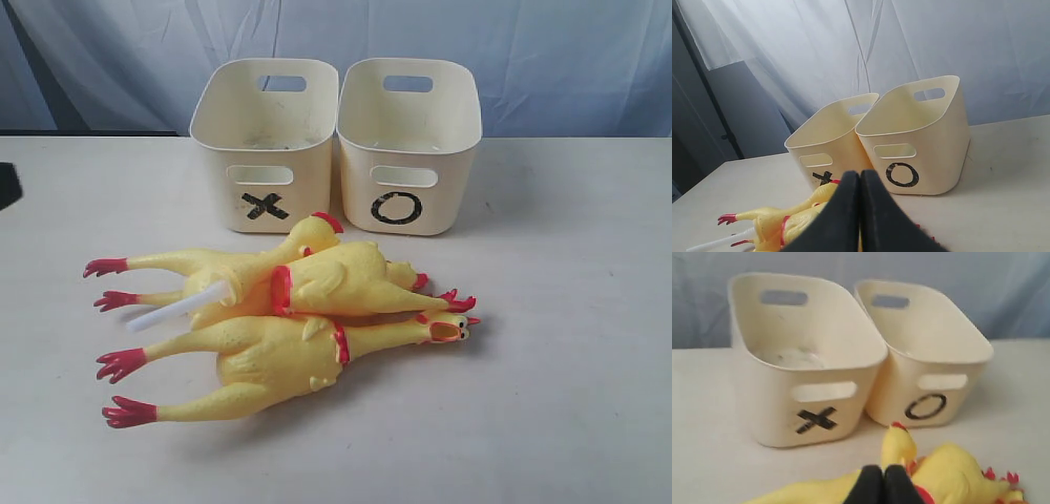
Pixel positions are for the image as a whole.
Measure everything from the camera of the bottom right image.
<question>gap between jaw tips and the chickens at (962, 478), in meters? No need to be exact.</question>
<answer>0.29 m.</answer>
